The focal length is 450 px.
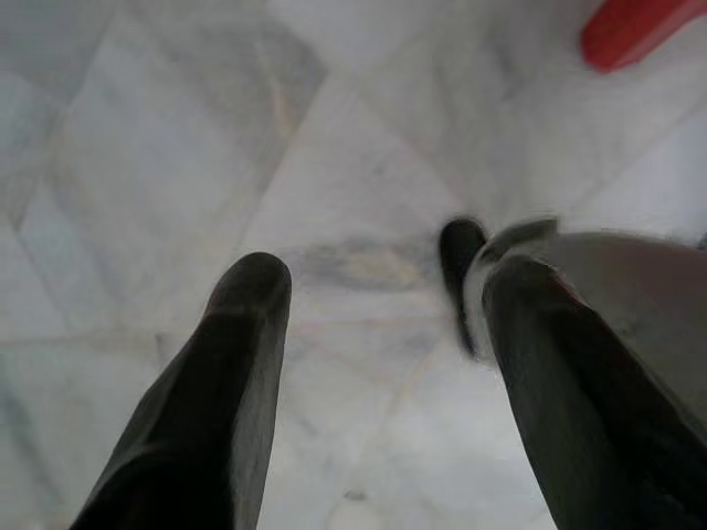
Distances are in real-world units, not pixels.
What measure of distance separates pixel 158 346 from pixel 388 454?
0.390m

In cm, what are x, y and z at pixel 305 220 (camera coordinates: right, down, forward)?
(-7.4, -6.4, 64.0)

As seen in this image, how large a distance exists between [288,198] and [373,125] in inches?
6.13

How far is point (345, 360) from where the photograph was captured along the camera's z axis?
65.2 cm

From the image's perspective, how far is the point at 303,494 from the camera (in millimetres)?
684

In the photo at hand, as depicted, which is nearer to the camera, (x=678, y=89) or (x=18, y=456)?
(x=678, y=89)

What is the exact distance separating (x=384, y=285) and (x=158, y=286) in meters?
0.348

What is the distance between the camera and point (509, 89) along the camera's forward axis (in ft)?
1.938

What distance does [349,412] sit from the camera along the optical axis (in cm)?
66.0

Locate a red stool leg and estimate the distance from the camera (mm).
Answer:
(635, 29), 488 mm

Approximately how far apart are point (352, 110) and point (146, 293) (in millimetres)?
416

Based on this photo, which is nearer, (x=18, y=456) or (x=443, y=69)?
(x=443, y=69)

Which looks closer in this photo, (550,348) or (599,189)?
(550,348)

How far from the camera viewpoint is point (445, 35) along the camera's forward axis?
593mm

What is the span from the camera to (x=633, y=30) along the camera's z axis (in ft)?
1.606

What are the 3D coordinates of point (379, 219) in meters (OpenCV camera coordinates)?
(0.030, -0.064, 0.627)

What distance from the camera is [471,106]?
1.963 feet

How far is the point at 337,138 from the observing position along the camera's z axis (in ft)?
2.045
